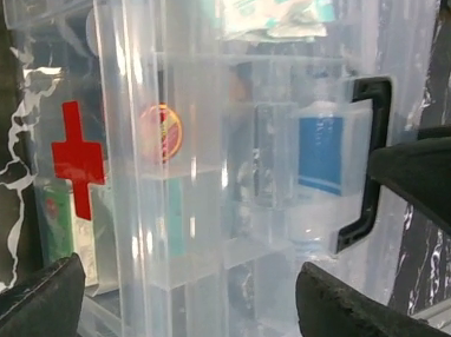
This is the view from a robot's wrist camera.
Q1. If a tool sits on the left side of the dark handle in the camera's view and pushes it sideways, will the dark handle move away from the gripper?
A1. Yes.

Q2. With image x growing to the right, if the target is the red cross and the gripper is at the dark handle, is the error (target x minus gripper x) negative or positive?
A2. Negative.

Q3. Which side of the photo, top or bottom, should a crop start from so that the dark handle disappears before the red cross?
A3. Top.

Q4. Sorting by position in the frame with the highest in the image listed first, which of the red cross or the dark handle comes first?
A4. The dark handle.

